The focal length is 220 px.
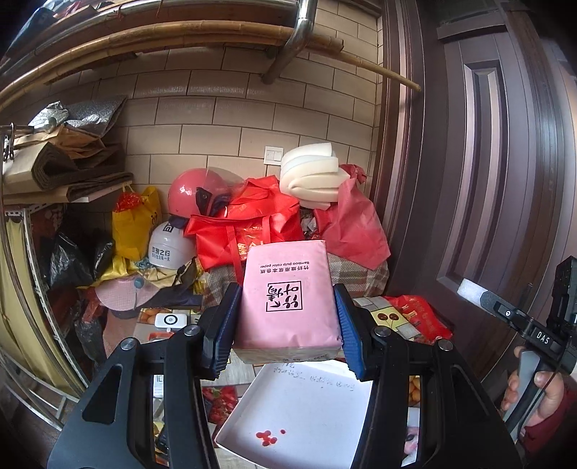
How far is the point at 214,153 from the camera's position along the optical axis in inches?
35.94

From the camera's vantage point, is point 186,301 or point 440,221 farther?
point 440,221

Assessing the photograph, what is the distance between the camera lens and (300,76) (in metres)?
0.874

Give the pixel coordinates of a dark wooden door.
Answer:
[487,162]

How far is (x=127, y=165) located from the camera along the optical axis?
807 mm

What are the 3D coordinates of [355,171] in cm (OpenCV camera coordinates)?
(31.7, -28.8, 93.7)

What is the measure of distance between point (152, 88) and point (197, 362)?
1134mm

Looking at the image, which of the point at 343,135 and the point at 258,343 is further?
the point at 343,135

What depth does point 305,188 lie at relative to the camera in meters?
0.810

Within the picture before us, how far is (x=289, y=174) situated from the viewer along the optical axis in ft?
2.643

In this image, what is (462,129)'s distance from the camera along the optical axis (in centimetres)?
65.6

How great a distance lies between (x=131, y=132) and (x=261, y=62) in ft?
2.271

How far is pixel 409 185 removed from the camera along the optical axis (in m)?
0.823

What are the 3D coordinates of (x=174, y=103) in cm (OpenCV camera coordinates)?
(-49.7, -59.6, 77.8)

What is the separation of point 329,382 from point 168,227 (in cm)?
75.1

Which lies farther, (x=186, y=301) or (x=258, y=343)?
(x=186, y=301)

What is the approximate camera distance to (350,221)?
0.798 m

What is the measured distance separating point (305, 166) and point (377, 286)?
0.580 meters
